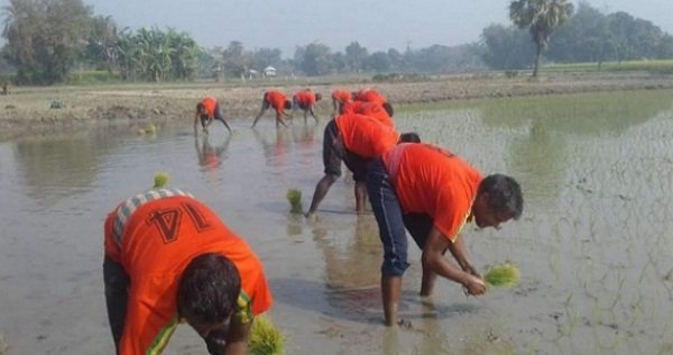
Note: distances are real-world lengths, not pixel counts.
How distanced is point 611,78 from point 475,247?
35081 millimetres

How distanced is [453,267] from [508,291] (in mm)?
1221

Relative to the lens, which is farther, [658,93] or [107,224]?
[658,93]

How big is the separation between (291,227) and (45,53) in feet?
133

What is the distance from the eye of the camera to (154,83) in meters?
45.0

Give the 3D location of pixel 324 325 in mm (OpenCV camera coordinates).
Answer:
(-74, 931, 4445)

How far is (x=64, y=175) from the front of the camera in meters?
10.4

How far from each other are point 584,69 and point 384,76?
17781 millimetres

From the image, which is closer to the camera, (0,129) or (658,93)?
(0,129)

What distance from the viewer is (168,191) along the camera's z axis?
283 cm

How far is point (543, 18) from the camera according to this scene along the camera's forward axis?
4366cm

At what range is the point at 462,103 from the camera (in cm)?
2516

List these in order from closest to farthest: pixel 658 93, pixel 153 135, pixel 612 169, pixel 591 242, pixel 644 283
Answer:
pixel 644 283
pixel 591 242
pixel 612 169
pixel 153 135
pixel 658 93

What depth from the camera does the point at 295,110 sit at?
2131 cm

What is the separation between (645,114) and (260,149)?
11.3 m

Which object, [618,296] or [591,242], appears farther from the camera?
[591,242]

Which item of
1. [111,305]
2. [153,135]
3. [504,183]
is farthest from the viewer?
[153,135]

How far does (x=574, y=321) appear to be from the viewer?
428 centimetres

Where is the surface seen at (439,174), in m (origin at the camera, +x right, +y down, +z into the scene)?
(0.54, -0.01, 3.71)

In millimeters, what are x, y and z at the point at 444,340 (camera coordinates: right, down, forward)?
(638, 961, 4148)

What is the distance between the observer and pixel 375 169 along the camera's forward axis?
4184 millimetres

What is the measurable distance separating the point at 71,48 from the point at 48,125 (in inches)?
1061

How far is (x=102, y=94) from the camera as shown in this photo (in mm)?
26250
